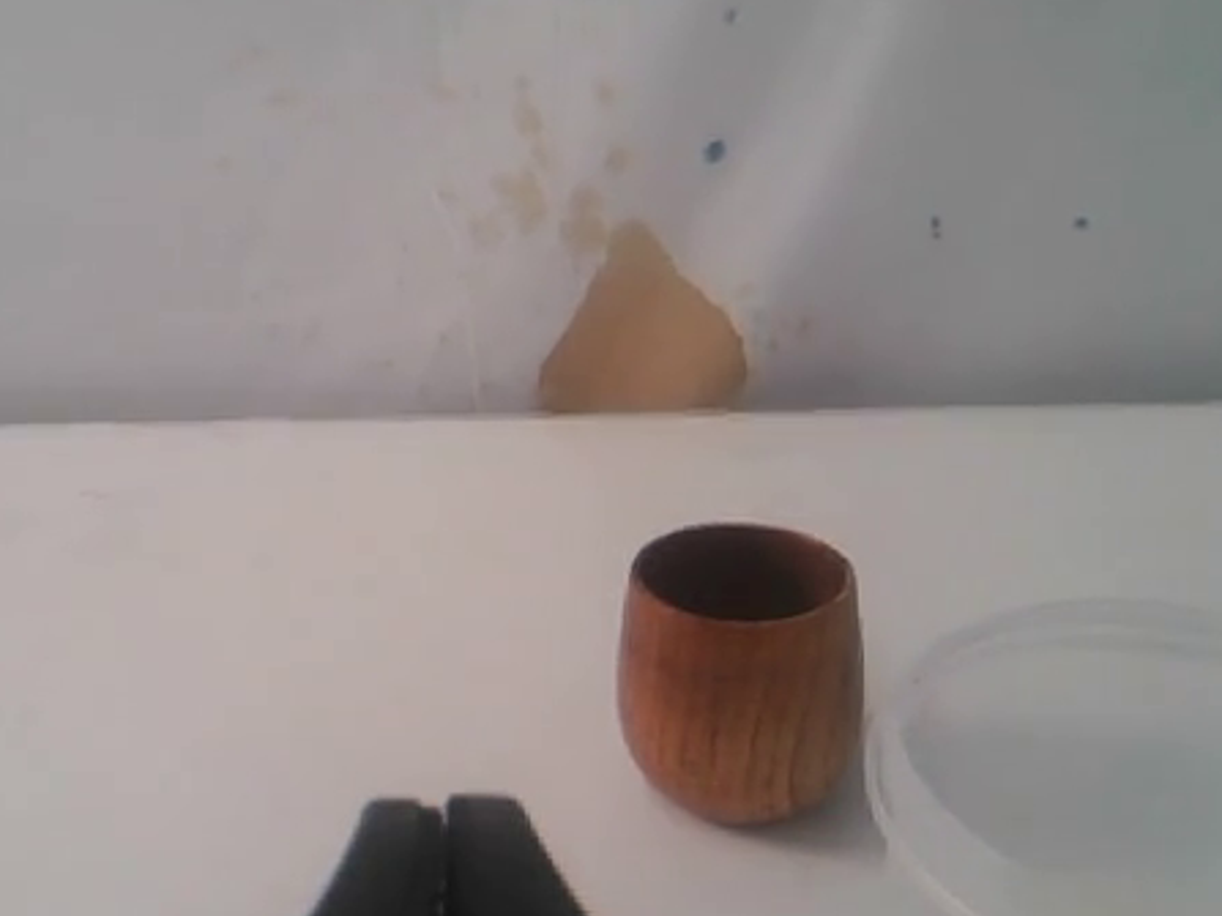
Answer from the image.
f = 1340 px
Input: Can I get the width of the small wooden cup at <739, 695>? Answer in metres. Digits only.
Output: 0.071
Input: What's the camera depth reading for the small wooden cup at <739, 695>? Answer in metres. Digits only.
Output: 0.386
